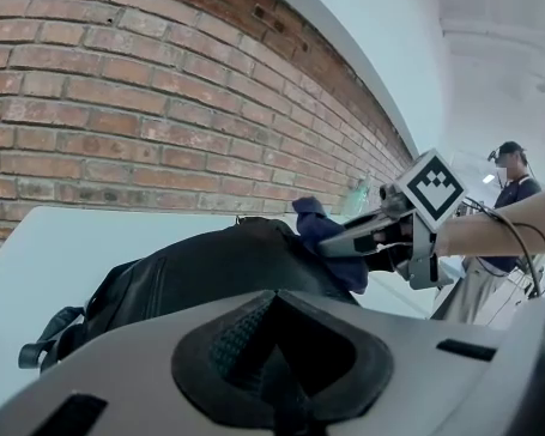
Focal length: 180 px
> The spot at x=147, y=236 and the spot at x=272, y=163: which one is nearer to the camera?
spot at x=147, y=236
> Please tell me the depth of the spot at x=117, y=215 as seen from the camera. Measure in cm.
36.9
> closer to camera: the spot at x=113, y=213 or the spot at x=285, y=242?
spot at x=285, y=242
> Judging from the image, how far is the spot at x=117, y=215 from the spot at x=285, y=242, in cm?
41.9
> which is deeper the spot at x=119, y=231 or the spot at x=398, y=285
spot at x=398, y=285
